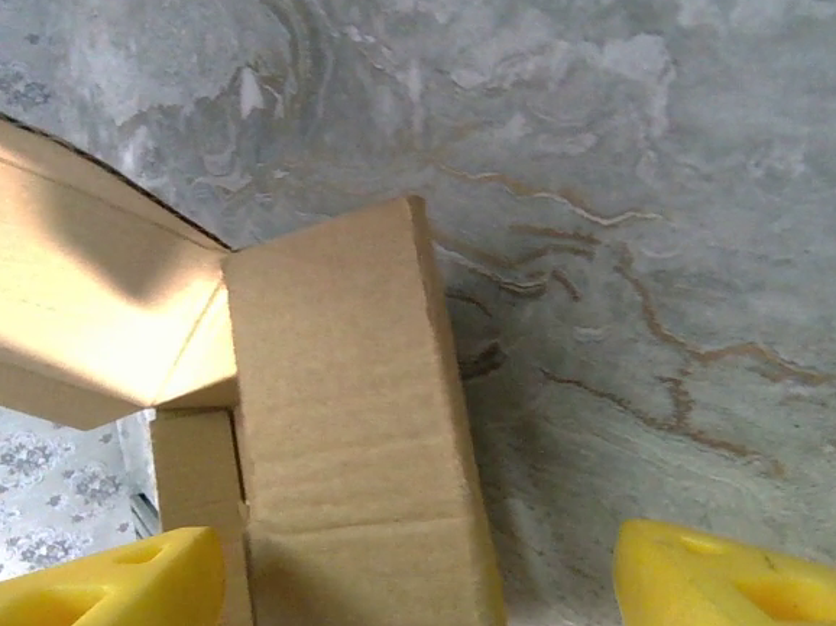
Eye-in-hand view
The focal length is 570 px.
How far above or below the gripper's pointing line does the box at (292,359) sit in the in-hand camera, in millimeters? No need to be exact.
27 millimeters up.
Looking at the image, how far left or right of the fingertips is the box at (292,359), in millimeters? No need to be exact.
22 millimeters to the left.
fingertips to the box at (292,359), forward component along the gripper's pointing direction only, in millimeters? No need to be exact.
17 millimeters.
